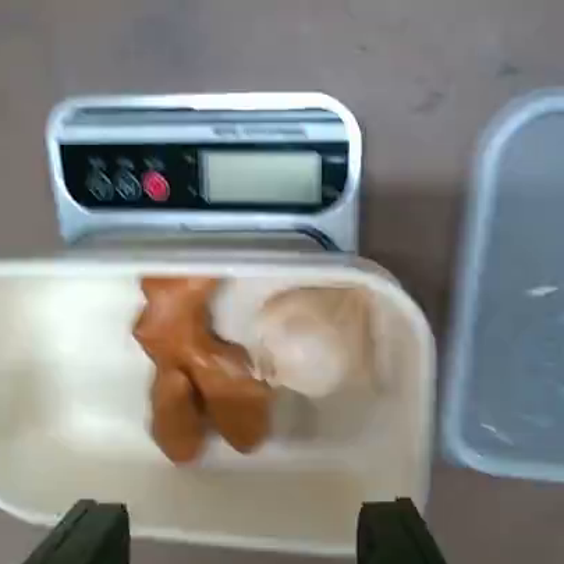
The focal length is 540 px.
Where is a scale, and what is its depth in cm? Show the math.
Position in the image: (209, 159)
Endpoints: (51, 164), (360, 173)
Size in pixels = sqrt((360 - 51)^2 + (173 - 164)^2) = 309 px
Actual size ≈ 14.8 cm
Distance = focal length * actual size / size in pixels = 540 * 14.8 / 309 = 25.9 cm
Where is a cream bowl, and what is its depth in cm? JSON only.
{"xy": [55, 472], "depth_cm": 25.8}
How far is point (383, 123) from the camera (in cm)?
24.3
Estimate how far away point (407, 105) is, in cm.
23.9
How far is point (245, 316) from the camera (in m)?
0.241
